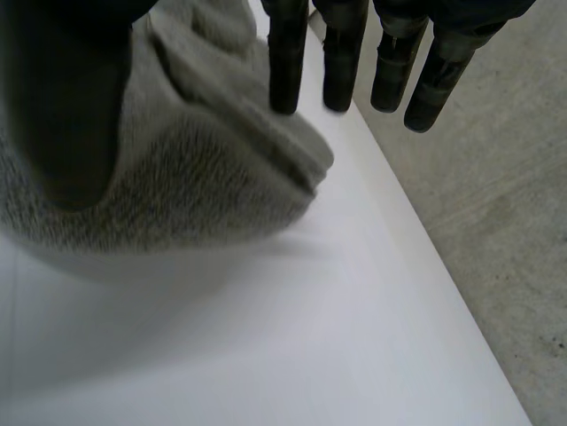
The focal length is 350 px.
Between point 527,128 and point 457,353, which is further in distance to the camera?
point 527,128

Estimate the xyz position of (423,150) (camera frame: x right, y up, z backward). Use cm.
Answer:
(24.3, 10.1, -58.9)

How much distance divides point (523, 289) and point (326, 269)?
35.6 cm

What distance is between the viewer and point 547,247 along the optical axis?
1.500 feet

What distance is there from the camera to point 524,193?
0.48m

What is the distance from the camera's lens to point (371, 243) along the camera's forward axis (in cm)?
36.4

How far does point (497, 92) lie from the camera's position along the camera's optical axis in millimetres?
527

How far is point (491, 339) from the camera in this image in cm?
48.0

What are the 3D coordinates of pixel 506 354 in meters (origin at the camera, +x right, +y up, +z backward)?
(0.305, -0.195, -0.467)

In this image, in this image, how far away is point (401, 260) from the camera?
405 mm

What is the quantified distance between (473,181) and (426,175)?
0.241 ft

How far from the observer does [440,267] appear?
1.679ft

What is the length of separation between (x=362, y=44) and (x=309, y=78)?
22.7cm

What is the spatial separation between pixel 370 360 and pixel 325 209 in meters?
0.13

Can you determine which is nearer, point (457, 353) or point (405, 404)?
point (405, 404)

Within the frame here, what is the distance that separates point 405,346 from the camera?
300 millimetres

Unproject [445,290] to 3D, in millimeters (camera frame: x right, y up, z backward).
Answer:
(222, -109, -469)

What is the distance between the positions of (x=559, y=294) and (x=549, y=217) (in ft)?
0.32

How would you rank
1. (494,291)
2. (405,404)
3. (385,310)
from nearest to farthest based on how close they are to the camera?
(405,404)
(385,310)
(494,291)

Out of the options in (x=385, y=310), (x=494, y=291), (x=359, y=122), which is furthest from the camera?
(x=359, y=122)

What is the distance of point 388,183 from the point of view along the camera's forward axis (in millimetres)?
546

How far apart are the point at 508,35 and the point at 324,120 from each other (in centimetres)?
32.5
